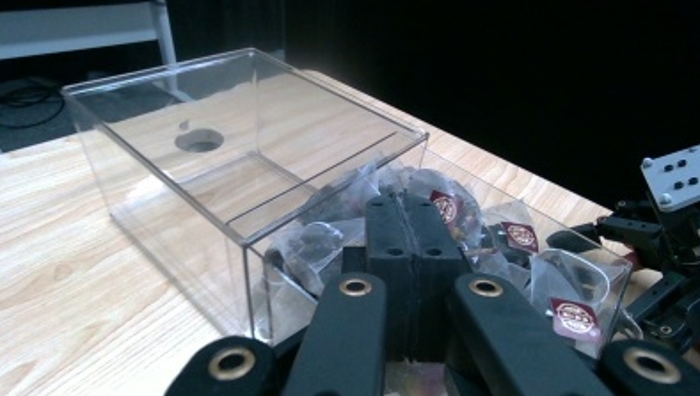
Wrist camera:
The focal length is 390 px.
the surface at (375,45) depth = 1214 millimetres
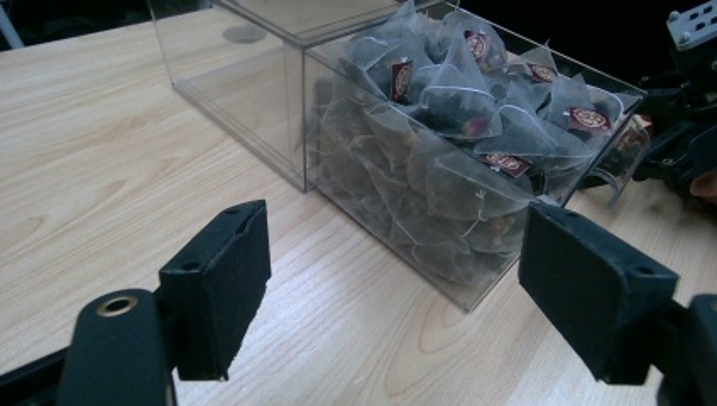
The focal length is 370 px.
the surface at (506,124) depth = 178 millimetres
